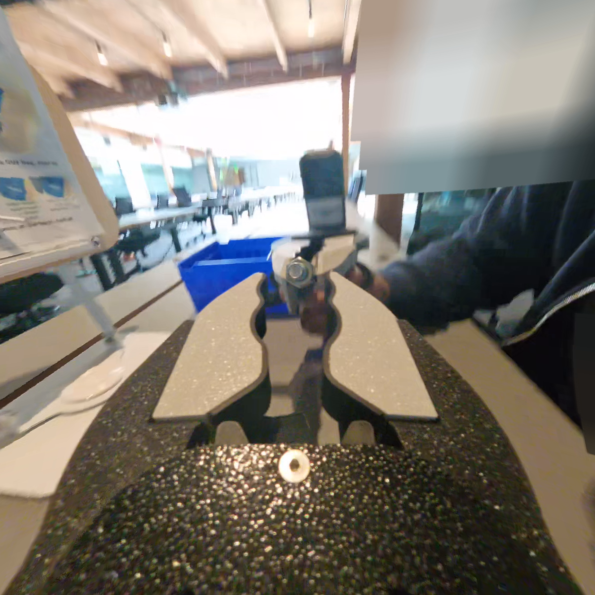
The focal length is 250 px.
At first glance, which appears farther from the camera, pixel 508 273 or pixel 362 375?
pixel 508 273

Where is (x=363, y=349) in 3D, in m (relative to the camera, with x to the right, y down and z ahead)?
(0.021, 0.017, 0.080)

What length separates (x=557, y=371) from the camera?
261mm

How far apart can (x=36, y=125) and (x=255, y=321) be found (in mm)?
402

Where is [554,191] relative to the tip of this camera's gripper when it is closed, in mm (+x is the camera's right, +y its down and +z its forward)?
(286, -106, 134)

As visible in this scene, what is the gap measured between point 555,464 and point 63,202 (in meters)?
0.555

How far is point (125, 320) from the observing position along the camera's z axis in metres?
0.465

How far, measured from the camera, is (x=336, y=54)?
4.952m

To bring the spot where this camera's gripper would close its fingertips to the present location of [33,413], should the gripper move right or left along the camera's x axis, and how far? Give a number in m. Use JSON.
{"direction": "left", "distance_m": 0.283}

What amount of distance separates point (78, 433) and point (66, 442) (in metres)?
0.010

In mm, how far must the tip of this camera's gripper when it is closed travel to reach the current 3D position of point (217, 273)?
295

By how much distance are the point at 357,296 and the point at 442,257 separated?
32.2 centimetres

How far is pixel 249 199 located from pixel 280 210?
311.9 centimetres

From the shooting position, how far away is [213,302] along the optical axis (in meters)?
0.101

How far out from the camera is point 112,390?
0.937ft

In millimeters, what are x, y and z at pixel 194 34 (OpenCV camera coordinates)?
(-1602, -4081, 3869)

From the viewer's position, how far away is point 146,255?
9.258 ft

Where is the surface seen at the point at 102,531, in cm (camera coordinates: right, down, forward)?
(-3.2, 3.8, 4.1)

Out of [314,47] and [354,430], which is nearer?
[354,430]

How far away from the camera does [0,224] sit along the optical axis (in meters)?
0.250

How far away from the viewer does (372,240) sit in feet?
2.927

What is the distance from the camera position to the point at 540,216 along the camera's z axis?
0.959 ft

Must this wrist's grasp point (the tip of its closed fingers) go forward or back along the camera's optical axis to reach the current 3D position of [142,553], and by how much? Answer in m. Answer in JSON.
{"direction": "back", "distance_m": 0.104}

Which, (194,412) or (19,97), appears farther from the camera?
(19,97)

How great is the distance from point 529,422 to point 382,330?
9.54 inches

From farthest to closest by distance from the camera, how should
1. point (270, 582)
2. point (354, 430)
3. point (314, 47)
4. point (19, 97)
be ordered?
point (314, 47) > point (19, 97) > point (354, 430) > point (270, 582)

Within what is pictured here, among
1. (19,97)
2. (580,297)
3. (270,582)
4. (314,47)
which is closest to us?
(270,582)
